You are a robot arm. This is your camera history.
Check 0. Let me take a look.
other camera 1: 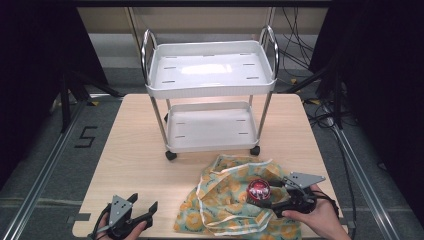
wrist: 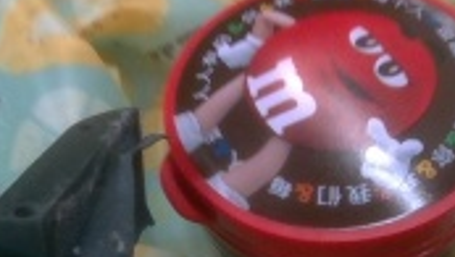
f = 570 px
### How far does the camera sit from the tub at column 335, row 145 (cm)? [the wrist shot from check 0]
7.9 centimetres or so.

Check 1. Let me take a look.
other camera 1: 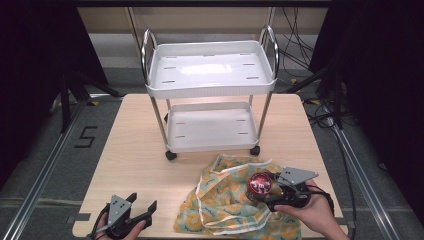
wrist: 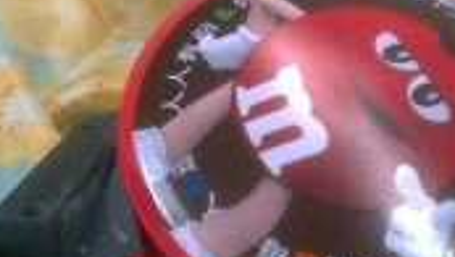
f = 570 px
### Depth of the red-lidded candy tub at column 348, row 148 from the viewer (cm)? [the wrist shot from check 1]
Maybe 7.7 centimetres.

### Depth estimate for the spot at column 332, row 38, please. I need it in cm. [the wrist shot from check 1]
It's roughly 8.7 centimetres from the lens.

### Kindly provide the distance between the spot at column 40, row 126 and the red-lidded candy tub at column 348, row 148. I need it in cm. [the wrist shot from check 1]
Estimated: 9.8 centimetres.

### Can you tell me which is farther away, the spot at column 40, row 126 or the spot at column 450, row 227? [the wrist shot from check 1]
The spot at column 40, row 126 is further.

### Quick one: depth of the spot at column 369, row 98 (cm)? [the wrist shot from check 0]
Maybe 8.2 centimetres.

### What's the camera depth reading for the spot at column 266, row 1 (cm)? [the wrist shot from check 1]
I'd say 9.3 centimetres.

